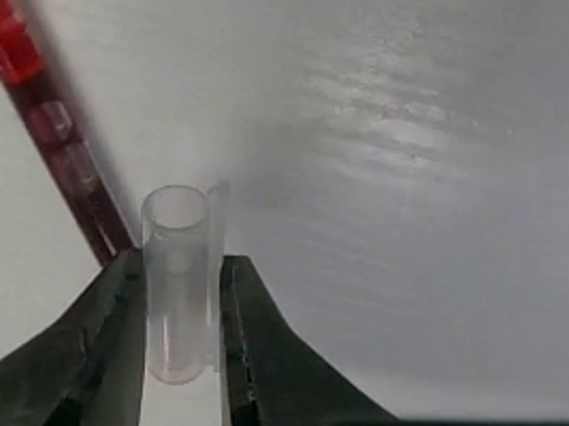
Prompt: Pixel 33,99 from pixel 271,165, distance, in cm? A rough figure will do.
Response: About 5 centimeters apart.

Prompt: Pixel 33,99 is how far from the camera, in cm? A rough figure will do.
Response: Somewhere near 16 centimeters.

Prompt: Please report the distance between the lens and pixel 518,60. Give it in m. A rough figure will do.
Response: About 0.17 meters from the camera.

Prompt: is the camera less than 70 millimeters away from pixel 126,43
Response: no

